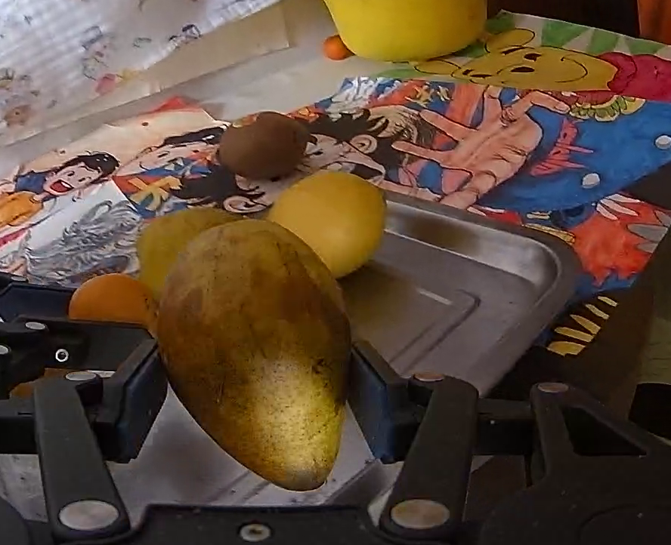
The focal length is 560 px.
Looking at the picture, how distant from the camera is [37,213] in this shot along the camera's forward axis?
46.3 centimetres

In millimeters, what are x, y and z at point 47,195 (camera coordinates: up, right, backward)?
(70, -274, -487)

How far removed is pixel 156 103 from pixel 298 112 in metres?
0.186

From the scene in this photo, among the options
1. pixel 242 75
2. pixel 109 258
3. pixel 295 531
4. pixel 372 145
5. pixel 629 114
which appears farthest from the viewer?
pixel 242 75

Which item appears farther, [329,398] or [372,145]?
[372,145]

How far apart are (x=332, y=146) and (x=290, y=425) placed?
35.7 centimetres

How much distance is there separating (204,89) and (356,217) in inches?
16.85

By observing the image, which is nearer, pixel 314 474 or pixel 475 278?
pixel 314 474

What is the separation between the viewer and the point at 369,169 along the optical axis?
40.5 cm

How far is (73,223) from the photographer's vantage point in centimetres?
41.1

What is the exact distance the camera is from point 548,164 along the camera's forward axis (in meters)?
0.329

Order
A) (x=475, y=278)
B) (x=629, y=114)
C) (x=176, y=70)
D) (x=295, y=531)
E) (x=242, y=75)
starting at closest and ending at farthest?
(x=295, y=531) → (x=475, y=278) → (x=629, y=114) → (x=176, y=70) → (x=242, y=75)

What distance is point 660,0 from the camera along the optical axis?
2.131ft

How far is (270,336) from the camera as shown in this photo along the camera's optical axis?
0.123 meters

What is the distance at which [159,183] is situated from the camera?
1.460ft

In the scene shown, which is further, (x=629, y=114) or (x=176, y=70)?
(x=176, y=70)

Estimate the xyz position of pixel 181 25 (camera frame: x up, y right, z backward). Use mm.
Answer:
(268, -163, -555)

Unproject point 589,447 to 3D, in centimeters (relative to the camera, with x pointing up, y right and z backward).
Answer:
(-2.9, 4.2, -8.2)

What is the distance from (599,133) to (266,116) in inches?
9.15

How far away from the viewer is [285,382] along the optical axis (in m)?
0.122

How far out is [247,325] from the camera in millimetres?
122

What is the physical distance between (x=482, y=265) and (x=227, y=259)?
17.9 cm

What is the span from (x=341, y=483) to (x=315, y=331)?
0.086 metres
